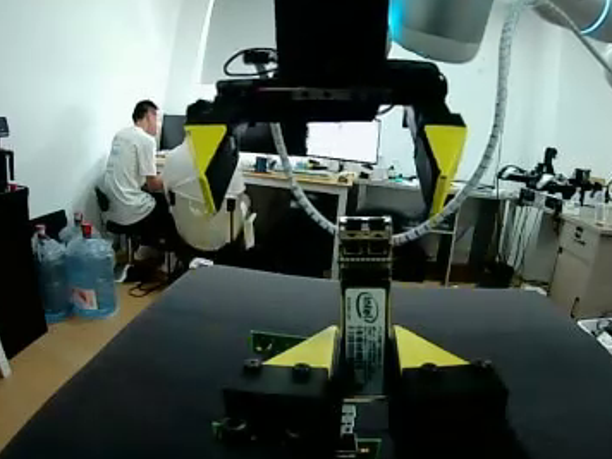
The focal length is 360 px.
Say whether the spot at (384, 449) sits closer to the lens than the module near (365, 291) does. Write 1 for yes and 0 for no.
0

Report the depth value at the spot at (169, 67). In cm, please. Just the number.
296.7

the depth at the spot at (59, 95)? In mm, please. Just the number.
1815

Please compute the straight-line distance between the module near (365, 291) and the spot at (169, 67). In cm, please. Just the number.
348.3

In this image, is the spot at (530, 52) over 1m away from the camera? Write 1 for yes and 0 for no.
1

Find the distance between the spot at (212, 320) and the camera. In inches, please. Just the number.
19.3

